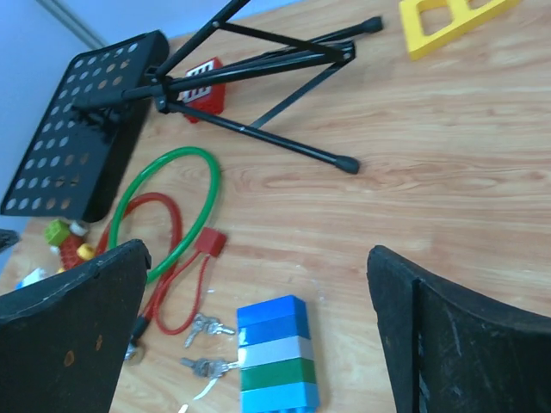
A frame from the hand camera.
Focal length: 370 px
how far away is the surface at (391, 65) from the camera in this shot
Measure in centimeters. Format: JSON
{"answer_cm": 46}
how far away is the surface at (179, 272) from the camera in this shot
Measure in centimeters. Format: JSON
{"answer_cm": 48}
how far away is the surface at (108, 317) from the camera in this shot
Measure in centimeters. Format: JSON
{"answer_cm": 11}
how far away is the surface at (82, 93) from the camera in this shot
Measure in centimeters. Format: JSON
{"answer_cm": 74}
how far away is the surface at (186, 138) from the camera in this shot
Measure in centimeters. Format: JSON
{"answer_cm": 60}
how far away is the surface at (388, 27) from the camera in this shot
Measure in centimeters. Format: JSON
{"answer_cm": 49}
